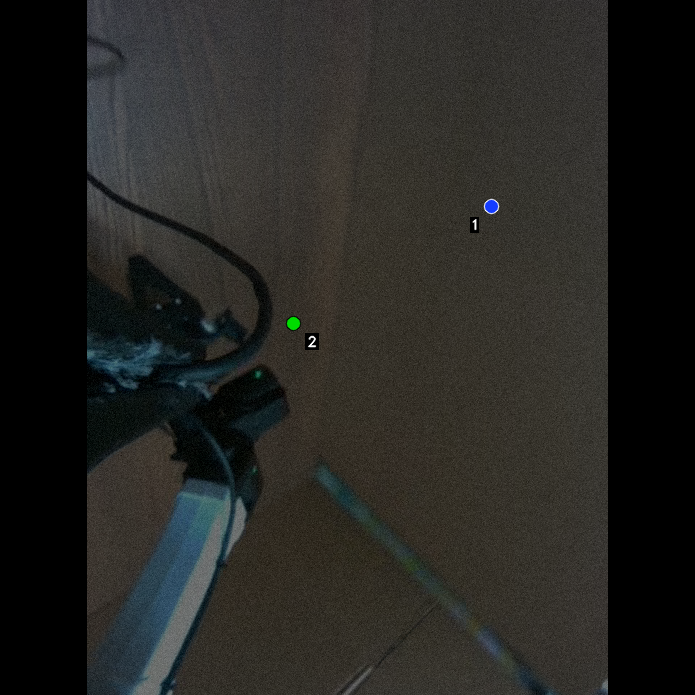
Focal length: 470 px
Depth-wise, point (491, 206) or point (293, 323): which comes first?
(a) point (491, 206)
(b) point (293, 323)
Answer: a
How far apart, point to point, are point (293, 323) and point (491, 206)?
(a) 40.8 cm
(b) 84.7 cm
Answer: a
